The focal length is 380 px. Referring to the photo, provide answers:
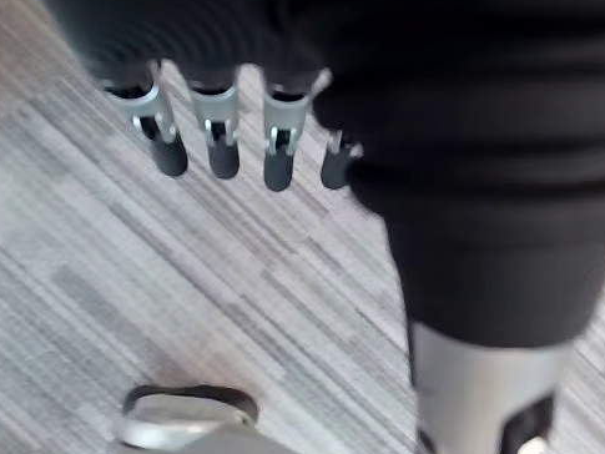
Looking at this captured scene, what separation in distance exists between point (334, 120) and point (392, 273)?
58.6cm

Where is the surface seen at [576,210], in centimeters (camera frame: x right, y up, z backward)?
(4.3, 0.2, -6.3)

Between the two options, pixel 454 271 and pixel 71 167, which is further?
pixel 71 167

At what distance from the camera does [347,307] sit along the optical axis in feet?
1.944

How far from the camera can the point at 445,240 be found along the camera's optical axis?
0.231 feet

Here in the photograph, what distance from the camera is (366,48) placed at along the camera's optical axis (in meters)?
0.067

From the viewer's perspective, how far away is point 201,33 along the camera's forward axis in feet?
0.266

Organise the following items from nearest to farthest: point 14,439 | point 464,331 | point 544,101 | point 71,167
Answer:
point 544,101
point 464,331
point 14,439
point 71,167

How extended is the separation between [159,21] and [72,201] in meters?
0.522

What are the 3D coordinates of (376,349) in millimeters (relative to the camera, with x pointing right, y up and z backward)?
(114, -195, -589)

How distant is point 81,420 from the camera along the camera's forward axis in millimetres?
436

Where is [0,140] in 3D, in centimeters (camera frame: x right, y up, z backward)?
(-42.2, 12.1, -50.0)

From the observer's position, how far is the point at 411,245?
7.6 cm

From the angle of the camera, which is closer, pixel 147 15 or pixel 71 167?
pixel 147 15

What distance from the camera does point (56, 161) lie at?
1.692 feet

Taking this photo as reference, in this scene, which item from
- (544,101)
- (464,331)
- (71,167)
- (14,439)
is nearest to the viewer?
(544,101)

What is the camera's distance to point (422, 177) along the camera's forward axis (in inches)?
2.73

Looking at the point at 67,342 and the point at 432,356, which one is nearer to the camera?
the point at 432,356

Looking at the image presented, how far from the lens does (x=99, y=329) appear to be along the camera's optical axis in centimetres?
47.2

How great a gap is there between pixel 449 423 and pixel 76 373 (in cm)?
50.7

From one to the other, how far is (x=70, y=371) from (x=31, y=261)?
0.506ft

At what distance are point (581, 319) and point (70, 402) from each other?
0.542 meters

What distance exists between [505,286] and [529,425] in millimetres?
39
